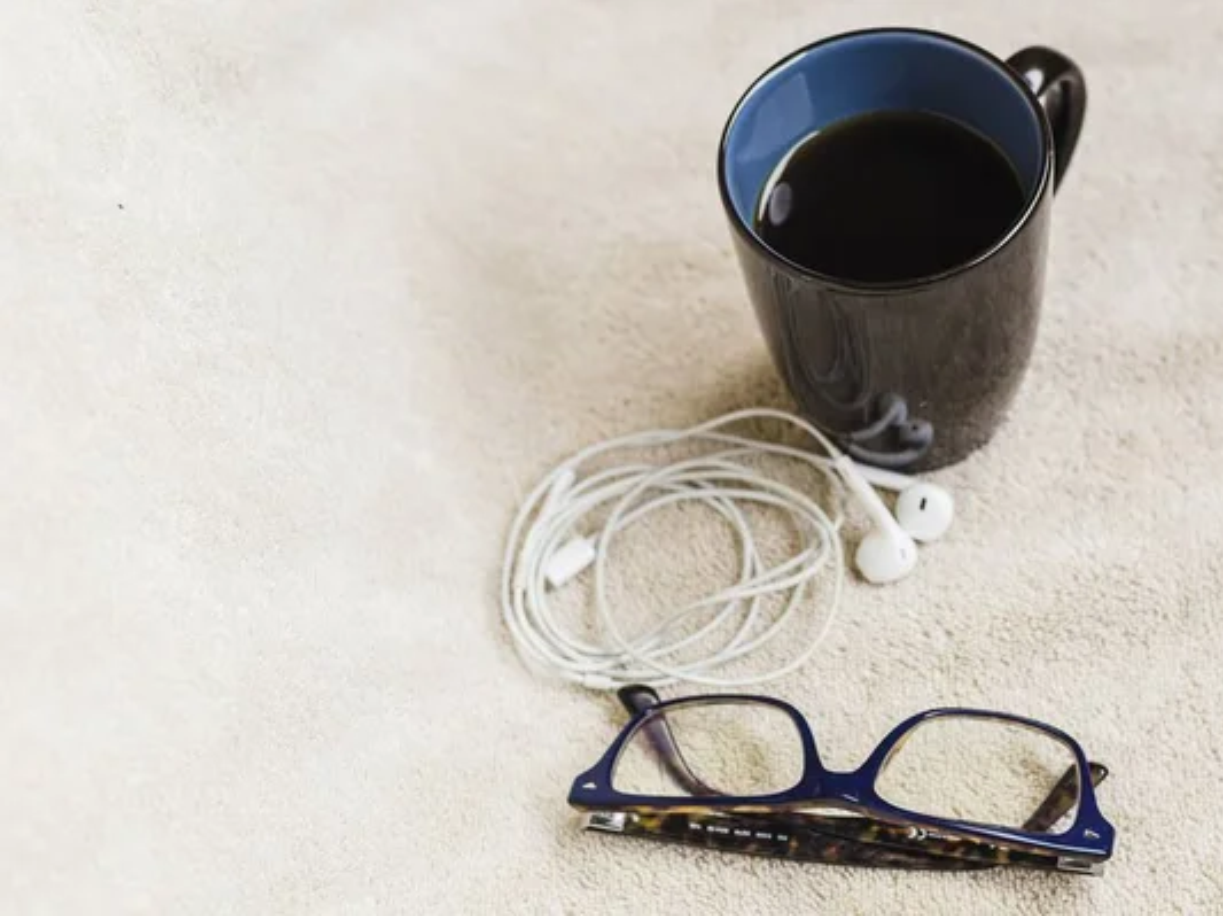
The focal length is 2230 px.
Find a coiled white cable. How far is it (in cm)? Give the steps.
Pixel: (696, 616)
Edges: (503, 602), (838, 515)
Span in the image = √((838 − 503)² + (602 − 515)²) = 346 px
Actual span ≈ 9.5 cm
Distance from the camera = focal length × actual span / span in the image = 2230 × 9.5 / 346 = 61.2 cm
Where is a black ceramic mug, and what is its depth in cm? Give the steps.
Pixel: (916, 324)
Edges: (893, 467), (916, 30)
Span in the image = √((916 − 893)² + (467 − 30)²) = 438 px
Actual span ≈ 11.2 cm
Distance from the camera = focal length × actual span / span in the image = 2230 × 11.2 / 438 = 57.0 cm
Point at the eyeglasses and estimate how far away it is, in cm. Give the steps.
Pixel: (850, 811)
Edges: (588, 770), (1097, 806)
Span in the image = √((1097 − 588)² + (806 − 770)²) = 510 px
Actual span ≈ 13.1 cm
Distance from the camera = focal length × actual span / span in the image = 2230 × 13.1 / 510 = 57.3 cm
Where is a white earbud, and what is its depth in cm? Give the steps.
Pixel: (884, 538)
Edges: (847, 458), (896, 579)
Span in the image = √((896 − 847)² + (579 − 458)²) = 131 px
Actual span ≈ 3.5 cm
Distance from the camera = focal length × actual span / span in the image = 2230 × 3.5 / 131 = 59.6 cm
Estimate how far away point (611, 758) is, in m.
0.577
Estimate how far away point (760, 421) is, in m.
0.641
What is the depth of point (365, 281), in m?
0.635
